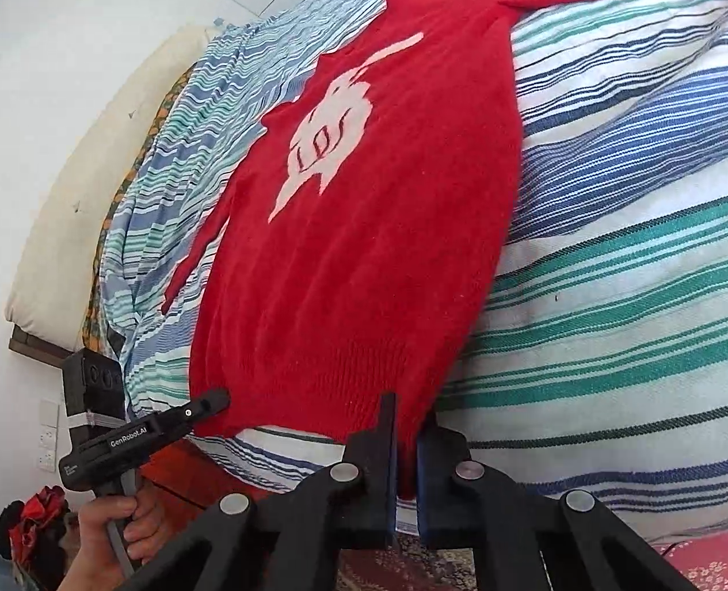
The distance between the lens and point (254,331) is 23.8 cm.
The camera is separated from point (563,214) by 11.0 cm.
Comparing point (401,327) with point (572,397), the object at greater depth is point (401,327).
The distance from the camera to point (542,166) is 12.4 cm.
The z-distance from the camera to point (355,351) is 15.2 cm.
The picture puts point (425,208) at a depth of 15.1 cm.
